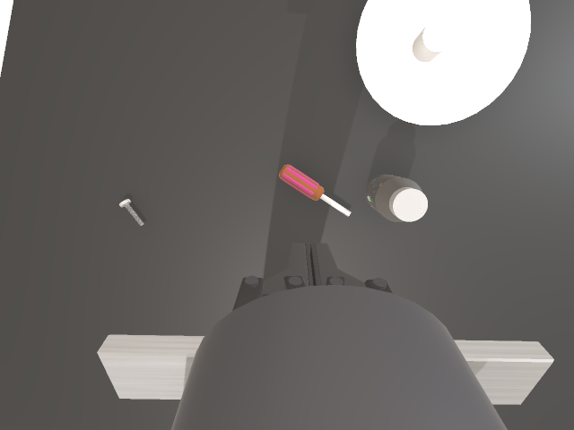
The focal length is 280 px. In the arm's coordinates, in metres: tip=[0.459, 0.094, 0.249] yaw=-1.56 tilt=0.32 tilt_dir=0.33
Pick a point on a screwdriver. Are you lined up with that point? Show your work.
Screwdriver: pixel (308, 186)
Where the gripper would land: (313, 194)
Gap right in the image ≈ -0.006 m
Gap up in the image ≈ 0.008 m
Image right, in the arm's axes = (cos(yaw), sin(yaw)) = (cos(-1.56), sin(-1.56)) = (0.011, -1.000)
Image up, in the arm's axes = (-sin(yaw), cos(yaw)) = (1.000, 0.011)
Move = gap right * image right + gap up * image up = -0.006 * (0.011, -1.000) + 0.008 * (1.000, 0.011) = (0.008, 0.006) m
Goal = tip + move = (0.459, 0.094) + (0.008, 0.006) = (0.467, 0.100) m
Distance to move = sqrt(0.008^2 + 0.006^2) = 0.010 m
Lined up (within 0.02 m)? 0.010 < 0.02, so yes
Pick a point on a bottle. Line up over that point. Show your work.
Bottle: pixel (396, 198)
Where the gripper would land: (313, 194)
Gap right in the image ≈ 0.075 m
Gap up in the image ≈ 0.008 m
Image right, in the arm's axes = (cos(yaw), sin(yaw)) = (cos(-1.56), sin(-1.56)) = (0.011, -1.000)
Image up, in the arm's axes = (-sin(yaw), cos(yaw)) = (1.000, 0.011)
Move = gap right * image right + gap up * image up = 0.075 * (0.011, -1.000) + 0.008 * (1.000, 0.011) = (0.009, -0.075) m
Goal = tip + move = (0.459, 0.094) + (0.009, -0.075) = (0.468, 0.019) m
Distance to move = sqrt(0.009^2 + (-0.075)^2) = 0.076 m
Lined up before the move (within 0.02 m)? 0.076 >= 0.02, so no
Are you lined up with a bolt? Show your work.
Bolt: pixel (131, 210)
Where the gripper would land: (313, 194)
Gap right in the image ≈ -0.241 m
Gap up in the image ≈ -0.032 m
Image right, in the arm's axes = (cos(yaw), sin(yaw)) = (cos(-1.56), sin(-1.56)) = (0.011, -1.000)
Image up, in the arm's axes = (-sin(yaw), cos(yaw)) = (1.000, 0.011)
Move = gap right * image right + gap up * image up = -0.241 * (0.011, -1.000) + (-0.032) * (1.000, 0.011) = (-0.035, 0.241) m
Goal = tip + move = (0.459, 0.094) + (-0.035, 0.241) = (0.424, 0.335) m
Distance to move = sqrt((-0.035)^2 + 0.241^2) = 0.244 m
Lined up (within 0.02 m)? 0.244 >= 0.02, so no
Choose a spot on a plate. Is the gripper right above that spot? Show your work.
Plate: pixel (451, 73)
Where the gripper would land: (313, 194)
Gap right in the image ≈ 0.148 m
Gap up in the image ≈ 0.138 m
Image right, in the arm's axes = (cos(yaw), sin(yaw)) = (cos(-1.56), sin(-1.56)) = (0.011, -1.000)
Image up, in the arm's axes = (-sin(yaw), cos(yaw)) = (1.000, 0.011)
Move = gap right * image right + gap up * image up = 0.148 * (0.011, -1.000) + 0.138 * (1.000, 0.011) = (0.140, -0.146) m
Goal = tip + move = (0.459, 0.094) + (0.140, -0.146) = (0.599, -0.052) m
Distance to move = sqrt(0.140^2 + (-0.146)^2) = 0.202 m
Lined up (within 0.02 m)? 0.202 >= 0.02, so no
